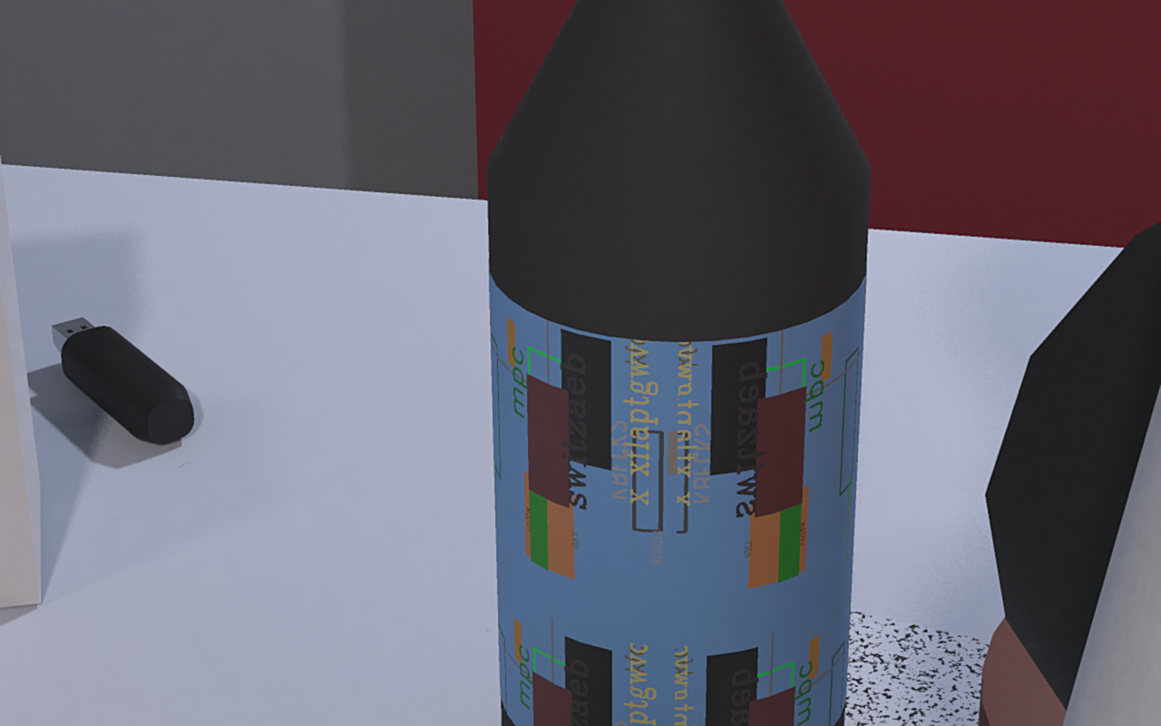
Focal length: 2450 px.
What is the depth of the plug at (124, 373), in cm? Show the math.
True span ~ 1.5 cm
Edge pixels: (99, 405), (142, 352)
Apparent span = sqrt((142 - 99)**2 + (405 - 352)**2) = 68 px
Depth = focal length * true span / apparent span = 2450 * 1.5 / 68 = 54.0 cm
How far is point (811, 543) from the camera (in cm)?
38.9
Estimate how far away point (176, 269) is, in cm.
62.3
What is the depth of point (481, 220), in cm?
65.0
